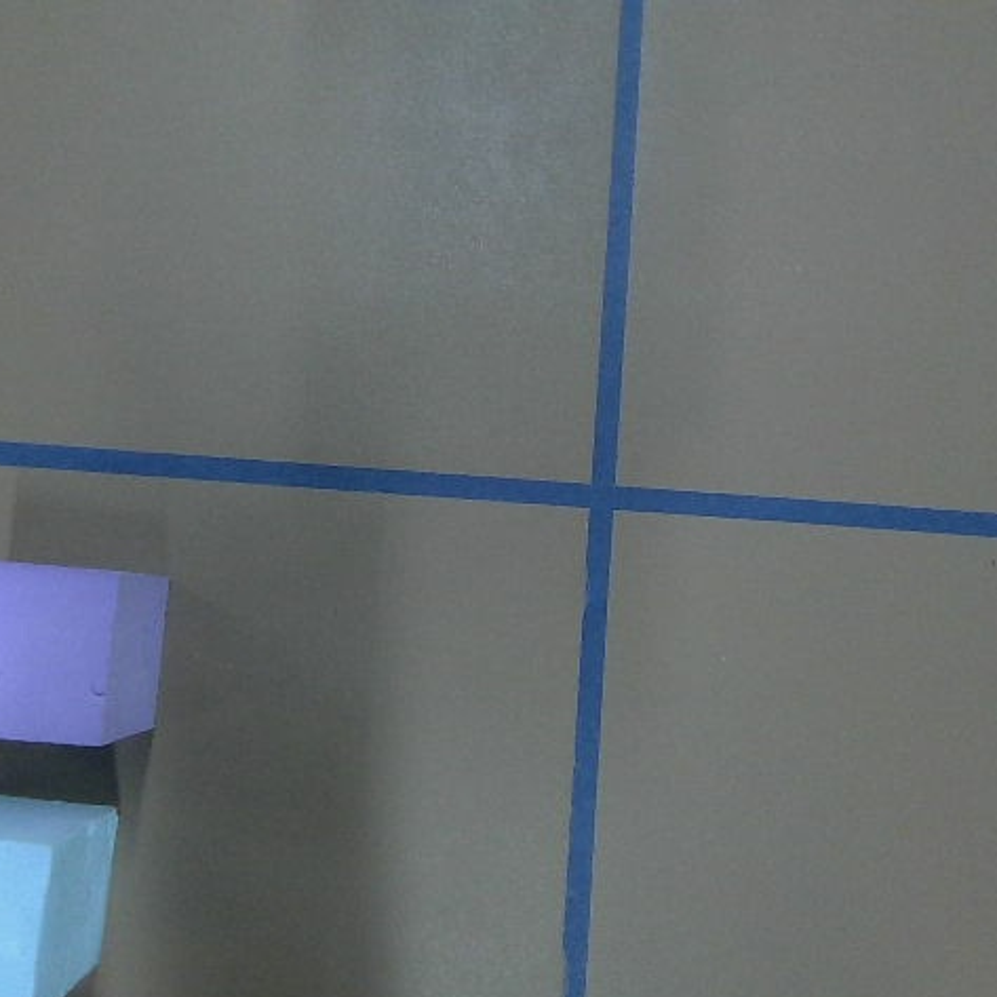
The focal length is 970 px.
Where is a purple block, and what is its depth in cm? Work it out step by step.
Pixel: (47, 652)
Endpoints: (38, 740), (54, 566)
Apparent size = sqrt((54 - 38)^2 + (740 - 566)^2) = 175 px
Actual size ≈ 5.9 cm
Distance from the camera = focal length * actual size / apparent size = 970 * 5.9 / 175 = 32.7 cm
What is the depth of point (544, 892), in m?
0.384
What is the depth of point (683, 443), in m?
0.406
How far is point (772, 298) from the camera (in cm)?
41.4
